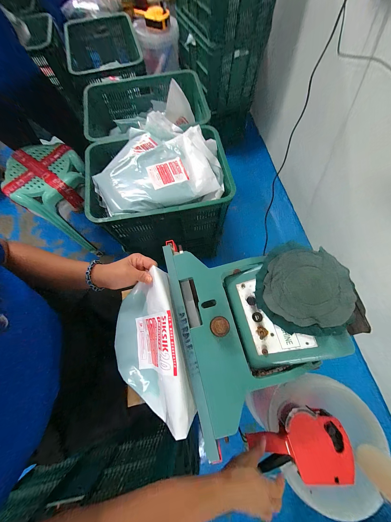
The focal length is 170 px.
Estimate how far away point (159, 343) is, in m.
0.26
